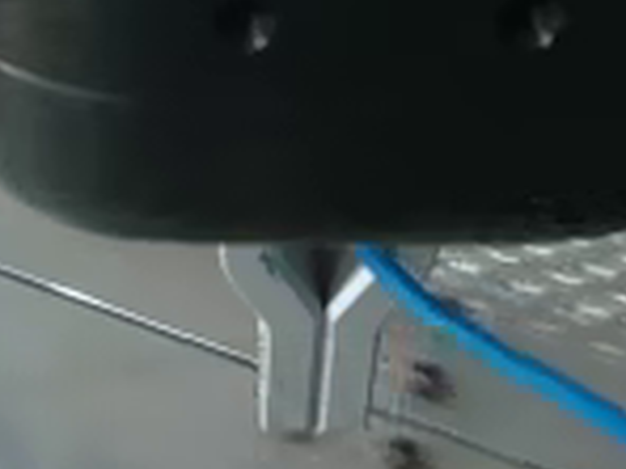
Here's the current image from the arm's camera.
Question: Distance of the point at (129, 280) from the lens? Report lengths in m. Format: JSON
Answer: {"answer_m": 0.373}

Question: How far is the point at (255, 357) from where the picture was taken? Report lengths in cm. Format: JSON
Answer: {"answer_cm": 36.1}

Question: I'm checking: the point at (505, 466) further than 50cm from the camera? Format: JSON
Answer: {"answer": false}

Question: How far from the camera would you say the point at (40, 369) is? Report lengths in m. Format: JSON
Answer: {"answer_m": 0.340}

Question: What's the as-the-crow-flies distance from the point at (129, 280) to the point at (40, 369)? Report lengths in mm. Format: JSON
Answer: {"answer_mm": 45}

